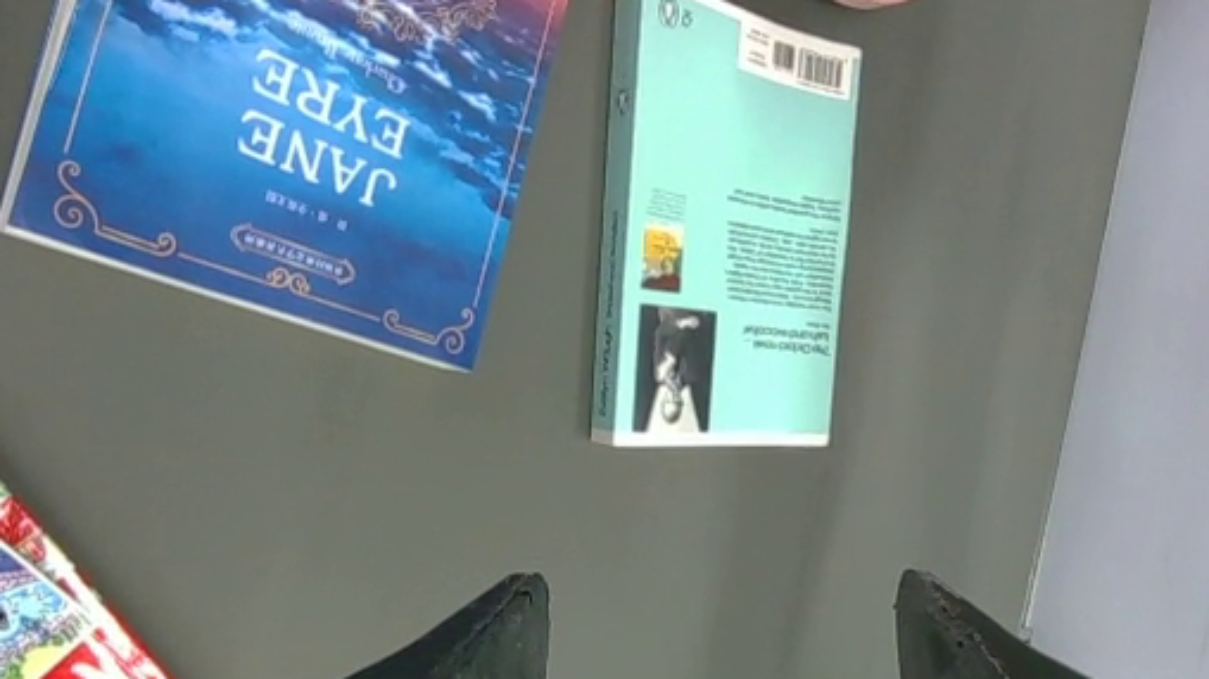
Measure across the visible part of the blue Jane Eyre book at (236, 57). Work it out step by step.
True span ≈ 14.8 cm
Opposite edges: (56, 10), (531, 136)
Apparent span = √((531 - 56)² + (136 - 10)²) = 491 px
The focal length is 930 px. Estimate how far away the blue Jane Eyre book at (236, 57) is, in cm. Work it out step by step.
Depth = focal length × true span / apparent span = 930 × 14.8 / 491 = 28.0 cm
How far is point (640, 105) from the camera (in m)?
0.39
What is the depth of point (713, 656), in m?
0.49
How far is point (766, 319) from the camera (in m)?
0.45
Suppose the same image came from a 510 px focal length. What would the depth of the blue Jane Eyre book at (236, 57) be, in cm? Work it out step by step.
Depth = focal length × true span / apparent span = 510 × 14.8 / 491 = 15.4 cm
